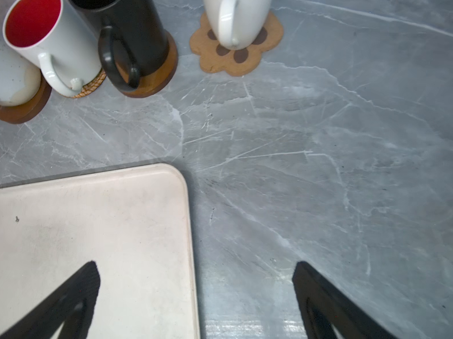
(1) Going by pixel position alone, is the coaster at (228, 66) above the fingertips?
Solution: Yes.
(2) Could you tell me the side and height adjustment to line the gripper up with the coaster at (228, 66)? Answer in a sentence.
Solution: Getting the TCP in line with the coaster at (228, 66) takes 3.6 cm right and 8.0 cm up.
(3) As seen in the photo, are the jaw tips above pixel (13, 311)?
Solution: Yes.
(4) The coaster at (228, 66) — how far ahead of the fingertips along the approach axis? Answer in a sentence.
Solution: The approach depth from the fingertips to the coaster at (228, 66) is about 22.7 cm.
